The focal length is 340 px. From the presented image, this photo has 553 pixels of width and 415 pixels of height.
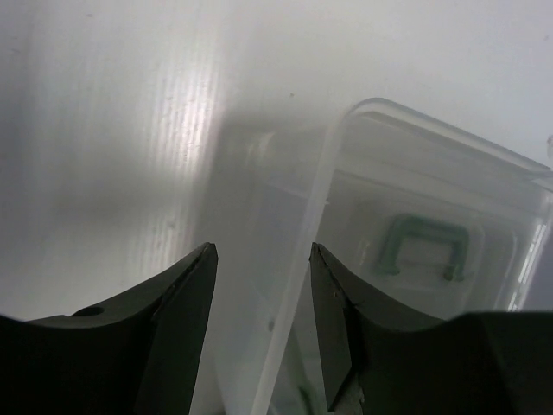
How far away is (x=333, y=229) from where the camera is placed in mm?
285

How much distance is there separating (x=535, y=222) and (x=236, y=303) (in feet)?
1.282

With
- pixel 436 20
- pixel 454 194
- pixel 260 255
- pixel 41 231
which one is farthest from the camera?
pixel 454 194

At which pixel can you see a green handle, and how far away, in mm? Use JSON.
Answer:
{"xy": [427, 229], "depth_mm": 334}

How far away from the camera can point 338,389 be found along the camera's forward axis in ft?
0.281

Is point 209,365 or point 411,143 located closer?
point 209,365

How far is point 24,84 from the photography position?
17.7 centimetres

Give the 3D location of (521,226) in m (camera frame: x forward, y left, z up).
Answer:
(0.406, -0.297, -0.017)

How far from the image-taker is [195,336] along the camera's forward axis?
0.114 meters

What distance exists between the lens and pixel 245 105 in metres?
0.230

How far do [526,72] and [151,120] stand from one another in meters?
0.373

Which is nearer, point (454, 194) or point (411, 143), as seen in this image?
point (411, 143)

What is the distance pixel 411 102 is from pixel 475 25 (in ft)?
0.319

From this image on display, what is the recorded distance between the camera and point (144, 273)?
226 mm

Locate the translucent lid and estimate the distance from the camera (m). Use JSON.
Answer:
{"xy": [406, 217], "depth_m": 0.318}

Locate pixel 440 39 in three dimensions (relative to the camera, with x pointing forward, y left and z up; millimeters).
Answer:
(287, -140, 149)

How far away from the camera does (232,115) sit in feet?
0.746

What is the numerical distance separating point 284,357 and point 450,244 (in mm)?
209

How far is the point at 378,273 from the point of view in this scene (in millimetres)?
319
